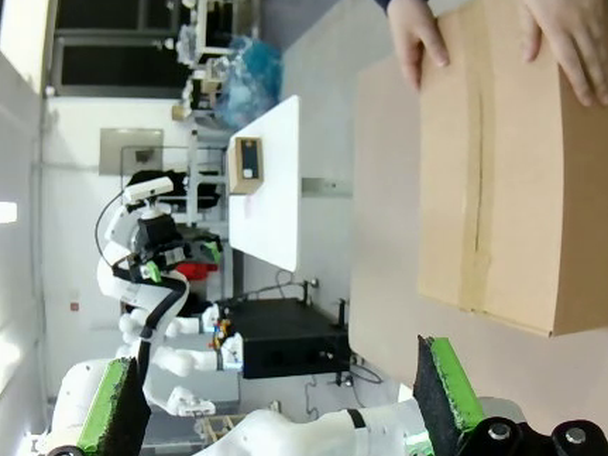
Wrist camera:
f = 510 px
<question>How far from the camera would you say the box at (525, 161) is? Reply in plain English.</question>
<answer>The distance from the camera to the box at (525, 161) is 50.2 cm.</answer>
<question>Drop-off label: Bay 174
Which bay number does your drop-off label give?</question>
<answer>Bay 174</answer>
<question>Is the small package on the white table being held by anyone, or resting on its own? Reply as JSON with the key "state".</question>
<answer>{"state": "resting on its own"}</answer>
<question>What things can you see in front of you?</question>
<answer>I can see a large cardboard box held by a person's hands, a white table with a small box on it, another robot with white arms, and green-and-black gripper fingers.</answer>
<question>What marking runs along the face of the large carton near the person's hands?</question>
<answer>A strip of brown tape</answer>
